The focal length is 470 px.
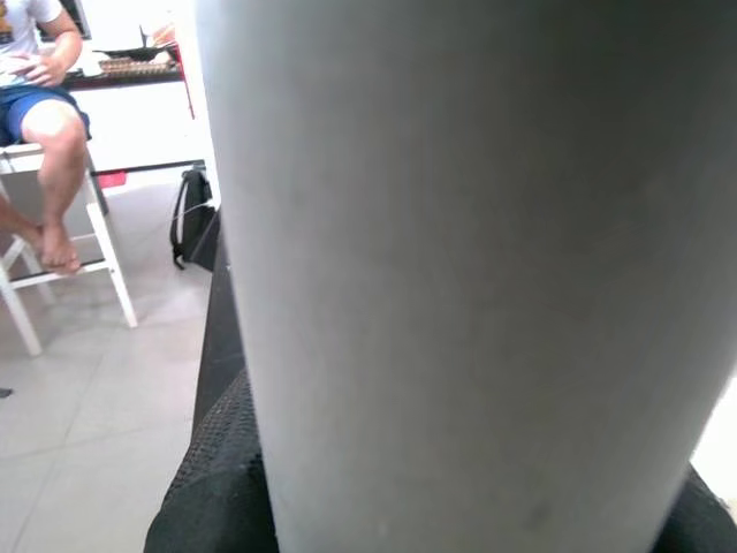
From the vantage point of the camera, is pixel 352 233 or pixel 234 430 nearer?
pixel 352 233

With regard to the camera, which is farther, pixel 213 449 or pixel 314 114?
pixel 213 449

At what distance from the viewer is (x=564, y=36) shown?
0.037 meters

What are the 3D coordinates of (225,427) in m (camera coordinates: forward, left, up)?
(0.069, 0.021, -0.023)

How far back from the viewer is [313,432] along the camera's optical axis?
58 mm

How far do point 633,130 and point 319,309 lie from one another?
3.4 cm

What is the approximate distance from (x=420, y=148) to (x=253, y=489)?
53mm

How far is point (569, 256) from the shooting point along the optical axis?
0.142ft

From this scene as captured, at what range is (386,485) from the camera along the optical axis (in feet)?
0.188

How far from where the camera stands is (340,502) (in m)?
0.060

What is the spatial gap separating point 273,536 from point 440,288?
4.7 centimetres

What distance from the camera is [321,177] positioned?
0.147 ft

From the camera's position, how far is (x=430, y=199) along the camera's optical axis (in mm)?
43

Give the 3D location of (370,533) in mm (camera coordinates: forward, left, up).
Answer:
(61, 0, -34)

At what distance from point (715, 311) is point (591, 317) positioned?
0.049 ft

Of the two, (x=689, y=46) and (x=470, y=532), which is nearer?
(x=689, y=46)

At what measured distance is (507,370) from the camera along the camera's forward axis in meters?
0.048

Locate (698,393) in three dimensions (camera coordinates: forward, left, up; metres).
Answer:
(0.054, -0.038, -0.014)

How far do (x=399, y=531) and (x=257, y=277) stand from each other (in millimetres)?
37

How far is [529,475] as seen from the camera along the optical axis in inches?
2.13

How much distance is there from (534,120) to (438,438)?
3.5 cm
